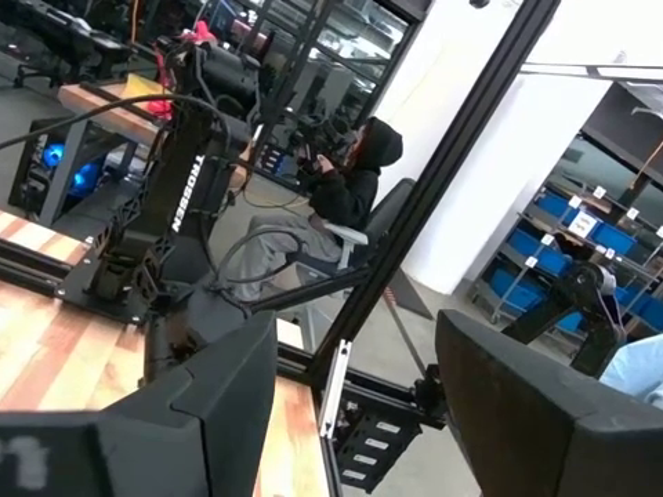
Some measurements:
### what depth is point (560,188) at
15.6 ft

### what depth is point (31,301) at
2.0 ft

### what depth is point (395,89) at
14.7 ft

